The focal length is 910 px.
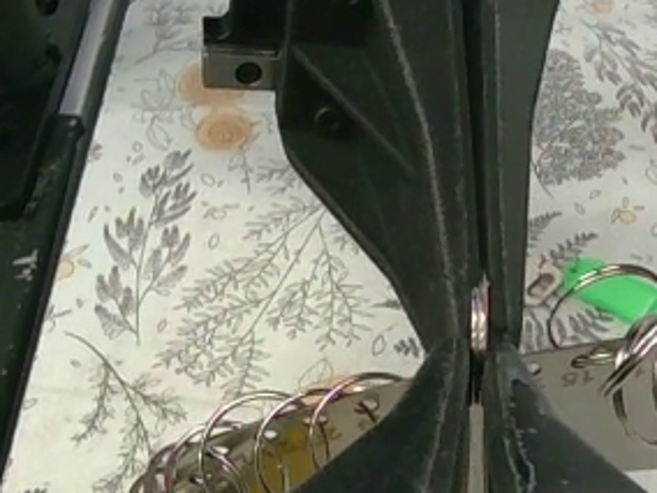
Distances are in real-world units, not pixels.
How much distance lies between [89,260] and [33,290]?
2.4cm

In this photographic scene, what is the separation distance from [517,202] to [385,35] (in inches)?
1.44

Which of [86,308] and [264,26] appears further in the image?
[86,308]

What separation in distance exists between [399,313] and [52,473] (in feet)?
0.441

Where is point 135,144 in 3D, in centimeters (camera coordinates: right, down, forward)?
(-8.7, -4.7, 44.1)

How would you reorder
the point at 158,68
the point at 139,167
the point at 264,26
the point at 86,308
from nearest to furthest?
the point at 264,26 → the point at 86,308 → the point at 139,167 → the point at 158,68

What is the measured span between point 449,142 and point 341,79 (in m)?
0.040

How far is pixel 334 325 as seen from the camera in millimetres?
356

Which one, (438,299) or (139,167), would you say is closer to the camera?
(438,299)

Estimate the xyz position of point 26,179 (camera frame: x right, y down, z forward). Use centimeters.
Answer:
(-12.7, -2.9, 41.5)

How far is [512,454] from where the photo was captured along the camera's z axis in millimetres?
94

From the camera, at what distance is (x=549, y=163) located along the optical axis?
0.414m

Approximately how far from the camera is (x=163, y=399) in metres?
0.338

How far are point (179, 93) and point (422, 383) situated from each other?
368mm

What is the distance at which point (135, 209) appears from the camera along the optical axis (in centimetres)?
41.0

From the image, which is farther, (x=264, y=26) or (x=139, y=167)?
(x=139, y=167)

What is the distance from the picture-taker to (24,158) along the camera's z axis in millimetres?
423

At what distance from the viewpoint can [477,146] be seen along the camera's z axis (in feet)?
0.516

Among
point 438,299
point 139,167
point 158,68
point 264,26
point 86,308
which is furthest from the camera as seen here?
point 158,68

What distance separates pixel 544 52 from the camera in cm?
16.1

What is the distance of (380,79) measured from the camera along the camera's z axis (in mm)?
182

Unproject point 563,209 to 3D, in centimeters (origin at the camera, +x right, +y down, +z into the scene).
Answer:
(10.4, -1.7, 39.3)

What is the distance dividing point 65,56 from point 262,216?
15.1cm
